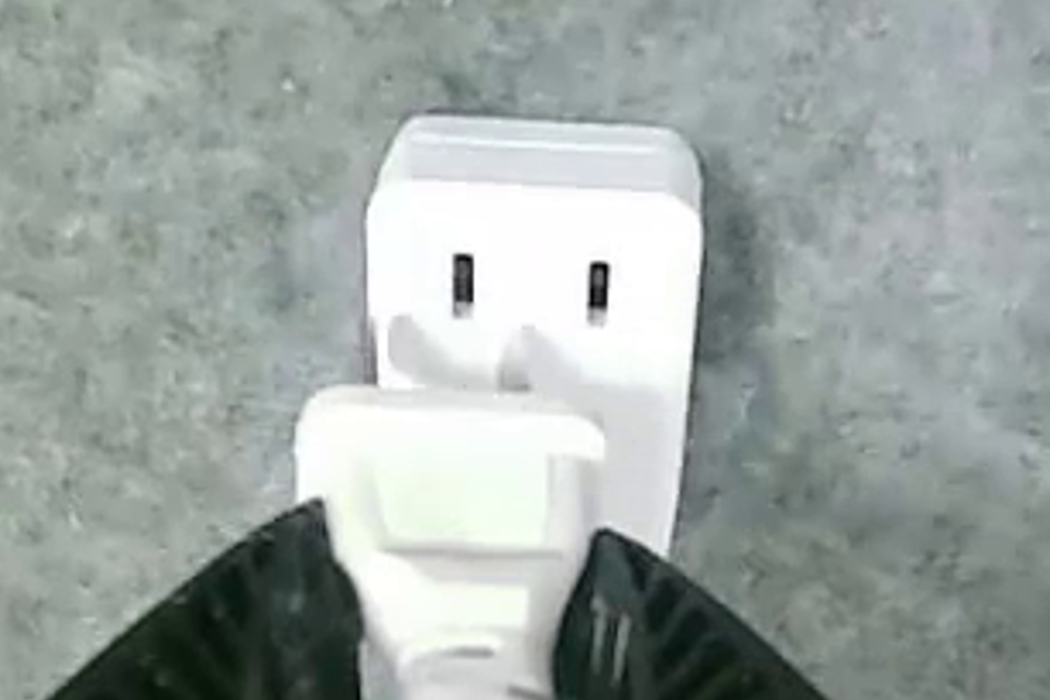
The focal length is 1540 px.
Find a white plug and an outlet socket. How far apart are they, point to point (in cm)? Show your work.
White plug: at (447, 485), depth ≈ 12.6 cm
Outlet socket: at (530, 211), depth ≈ 13.7 cm
Gap in the image plane ≈ 2.4 cm
Depth gap = 13.7 − 12.6 = 1.1 cm
Total distance = √(gap in the image plane² + depth gap²) = √(2.4² + 1.1²) = 2.6 cm
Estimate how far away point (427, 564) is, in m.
0.122
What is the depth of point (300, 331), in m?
0.167
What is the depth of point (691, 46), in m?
0.149
